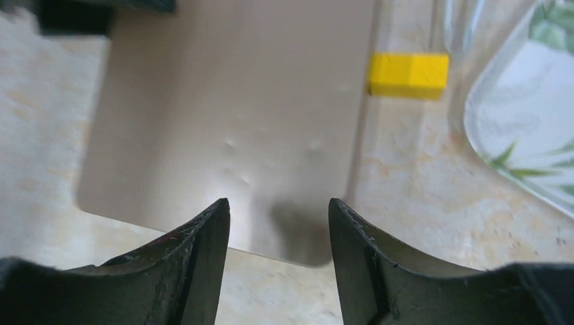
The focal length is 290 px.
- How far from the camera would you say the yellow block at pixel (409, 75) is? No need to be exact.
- around 205 millimeters
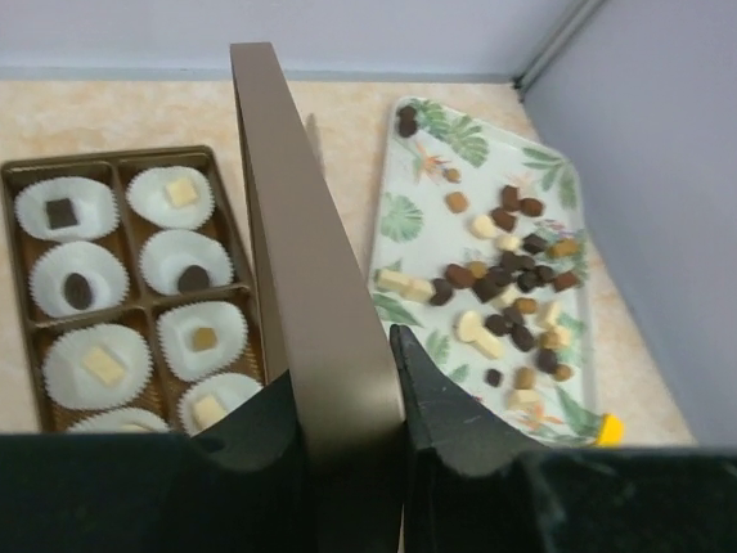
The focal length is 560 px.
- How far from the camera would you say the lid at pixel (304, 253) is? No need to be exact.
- around 114 millimeters
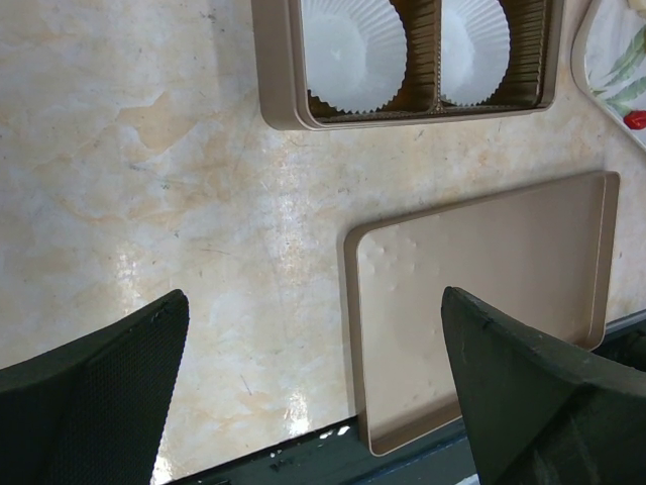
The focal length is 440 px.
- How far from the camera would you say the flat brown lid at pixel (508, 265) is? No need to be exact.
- around 416 millimeters
